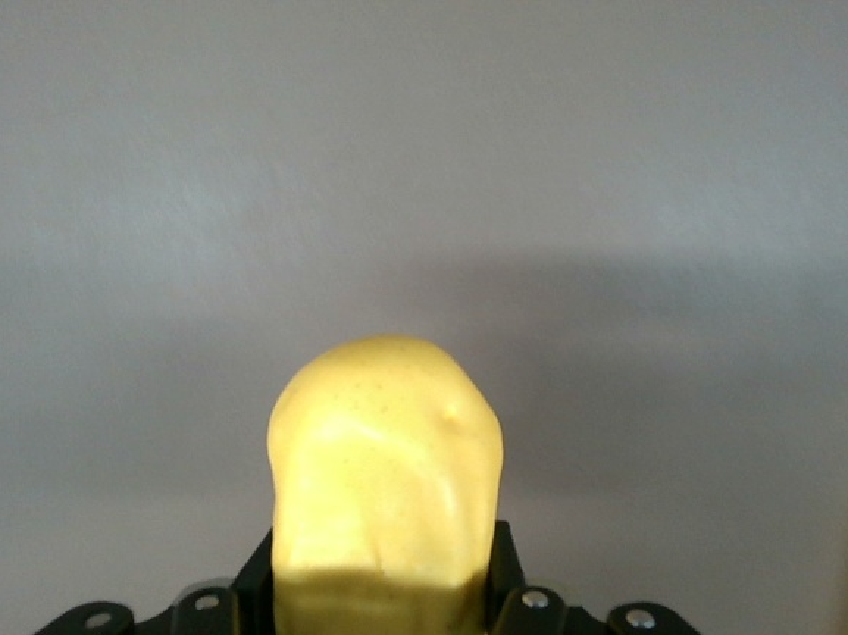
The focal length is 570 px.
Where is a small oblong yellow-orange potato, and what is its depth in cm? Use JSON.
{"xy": [387, 441], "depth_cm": 11.3}
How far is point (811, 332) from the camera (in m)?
0.30
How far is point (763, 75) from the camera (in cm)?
27.4
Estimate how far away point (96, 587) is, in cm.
31.6
